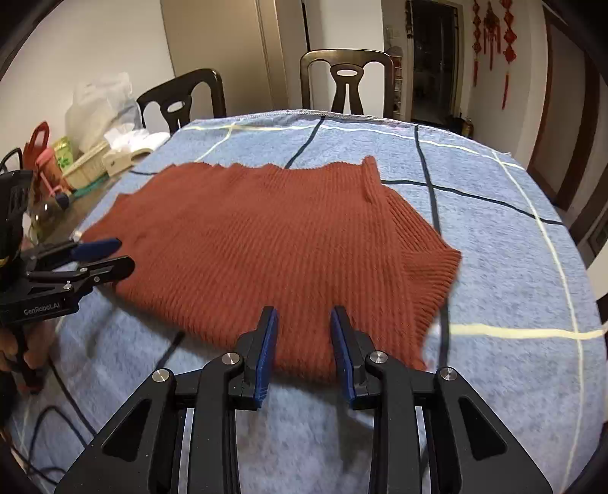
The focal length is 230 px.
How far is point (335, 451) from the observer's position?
0.09m

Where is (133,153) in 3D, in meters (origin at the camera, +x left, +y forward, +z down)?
(0.384, 0.397, -0.234)

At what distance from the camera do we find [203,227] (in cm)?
18.1

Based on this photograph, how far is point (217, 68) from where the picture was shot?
786 mm

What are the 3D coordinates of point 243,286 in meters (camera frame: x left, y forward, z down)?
(0.036, 0.140, 0.019)

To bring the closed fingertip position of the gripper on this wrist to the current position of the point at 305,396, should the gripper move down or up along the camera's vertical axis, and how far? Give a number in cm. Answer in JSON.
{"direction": "down", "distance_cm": 3.7}

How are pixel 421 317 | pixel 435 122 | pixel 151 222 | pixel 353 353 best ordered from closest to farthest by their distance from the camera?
pixel 353 353, pixel 421 317, pixel 151 222, pixel 435 122

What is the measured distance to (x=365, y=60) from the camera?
67.9cm

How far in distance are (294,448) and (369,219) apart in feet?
0.52

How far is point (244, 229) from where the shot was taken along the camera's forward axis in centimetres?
17.5

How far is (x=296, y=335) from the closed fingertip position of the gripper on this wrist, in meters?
0.01

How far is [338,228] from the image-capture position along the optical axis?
0.542 feet

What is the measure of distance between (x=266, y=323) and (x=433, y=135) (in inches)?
15.47

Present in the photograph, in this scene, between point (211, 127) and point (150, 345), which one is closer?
point (150, 345)

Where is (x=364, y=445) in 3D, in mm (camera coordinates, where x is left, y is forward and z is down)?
(-31, 85, 95)

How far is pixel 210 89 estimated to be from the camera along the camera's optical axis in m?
0.59

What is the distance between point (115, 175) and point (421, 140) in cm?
66.9

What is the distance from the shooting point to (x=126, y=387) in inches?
4.26

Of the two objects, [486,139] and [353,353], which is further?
[486,139]

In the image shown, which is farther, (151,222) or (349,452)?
(151,222)

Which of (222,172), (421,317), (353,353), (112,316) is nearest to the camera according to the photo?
(353,353)

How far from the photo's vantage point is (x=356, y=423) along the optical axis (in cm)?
9.4

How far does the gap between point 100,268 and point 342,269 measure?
185 millimetres

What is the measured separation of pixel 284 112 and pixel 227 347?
0.40 meters

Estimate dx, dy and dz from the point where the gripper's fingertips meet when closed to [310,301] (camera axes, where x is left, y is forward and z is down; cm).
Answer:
(-0.4, 0.1, -1.1)

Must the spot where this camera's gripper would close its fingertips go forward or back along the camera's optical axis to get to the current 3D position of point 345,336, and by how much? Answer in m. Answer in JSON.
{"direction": "back", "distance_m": 0.038}

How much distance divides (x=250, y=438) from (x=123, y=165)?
609mm
